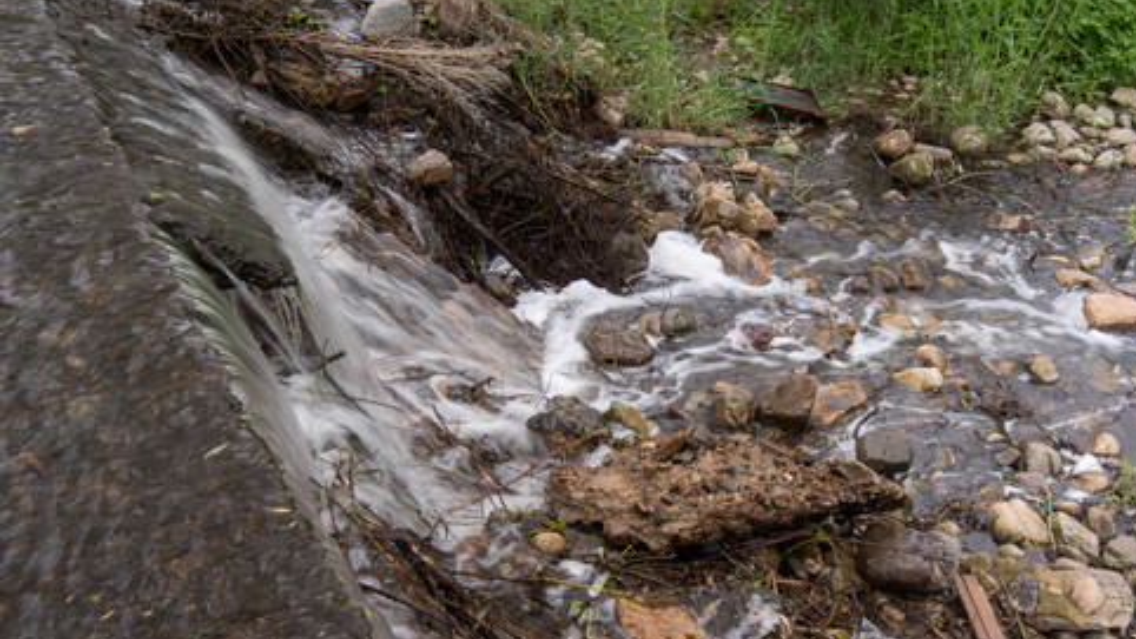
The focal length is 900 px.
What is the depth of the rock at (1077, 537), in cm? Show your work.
Edge pixels: (1048, 521), (1099, 555)
True span ≈ 17.1 cm
Span in pixels = √((1099 − 1048)² + (555 − 521)²) = 61 px
Distance = focal length × true span ÷ span in pixels = 900 × 17.1 ÷ 61 = 252.3 cm
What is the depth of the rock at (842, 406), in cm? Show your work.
Edge pixels: (810, 421), (864, 388)
True span ≈ 21.0 cm
Span in pixels = √((864 − 810)² + (421 − 388)²) = 63 px
Distance = focal length × true span ÷ span in pixels = 900 × 21.0 ÷ 63 = 300.0 cm
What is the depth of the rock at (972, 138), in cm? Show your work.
Edge pixels: (949, 140), (989, 140)
True span ≈ 19.7 cm
Span in pixels = 989 − 949 = 40 px
Distance = focal length × true span ÷ span in pixels = 900 × 19.7 ÷ 40 = 443.2 cm
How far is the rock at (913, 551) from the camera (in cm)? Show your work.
Edge pixels: (854, 557), (961, 556)
True span ≈ 27.0 cm
Span in pixels = √((961 − 854)² + (557 − 556)²) = 107 px
Distance = focal length × true span ÷ span in pixels = 900 × 27.0 ÷ 107 = 227.1 cm
